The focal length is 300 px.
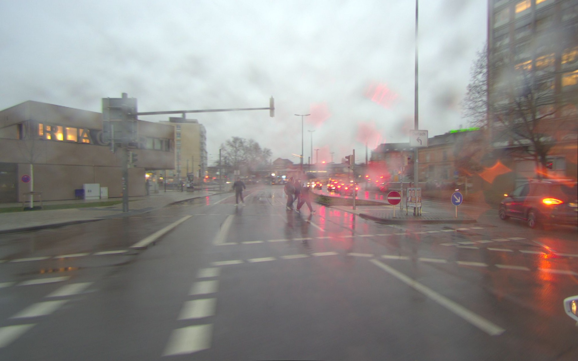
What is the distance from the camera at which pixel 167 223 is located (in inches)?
399

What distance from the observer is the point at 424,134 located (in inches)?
542

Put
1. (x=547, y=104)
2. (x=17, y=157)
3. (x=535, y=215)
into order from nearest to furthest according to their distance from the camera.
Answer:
(x=535, y=215) → (x=17, y=157) → (x=547, y=104)

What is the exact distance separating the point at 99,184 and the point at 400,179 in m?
25.9

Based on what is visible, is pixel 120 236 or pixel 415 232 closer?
pixel 415 232

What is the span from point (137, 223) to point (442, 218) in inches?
490

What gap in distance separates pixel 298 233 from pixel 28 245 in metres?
21.7

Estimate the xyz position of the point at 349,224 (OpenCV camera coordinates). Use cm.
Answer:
(257, 176, 1309)

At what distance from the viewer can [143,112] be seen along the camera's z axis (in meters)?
16.2

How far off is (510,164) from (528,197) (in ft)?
130

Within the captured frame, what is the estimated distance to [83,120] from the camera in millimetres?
25869

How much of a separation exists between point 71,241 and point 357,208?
2469 cm

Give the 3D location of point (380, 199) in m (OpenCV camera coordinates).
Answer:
(3.90, 0.70, 12.86)

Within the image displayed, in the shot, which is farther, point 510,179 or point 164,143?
point 510,179

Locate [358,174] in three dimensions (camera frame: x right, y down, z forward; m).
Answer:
(2.99, -0.36, 13.14)

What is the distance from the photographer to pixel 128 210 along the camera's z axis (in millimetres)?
15967

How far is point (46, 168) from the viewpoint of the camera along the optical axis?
23.7 meters

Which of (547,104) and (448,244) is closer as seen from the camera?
(448,244)

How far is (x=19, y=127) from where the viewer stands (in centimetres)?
2416

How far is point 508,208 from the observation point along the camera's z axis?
12.2m

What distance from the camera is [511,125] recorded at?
1025 inches

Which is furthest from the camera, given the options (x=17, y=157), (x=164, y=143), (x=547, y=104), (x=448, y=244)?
(x=164, y=143)

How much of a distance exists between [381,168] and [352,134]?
6.28ft
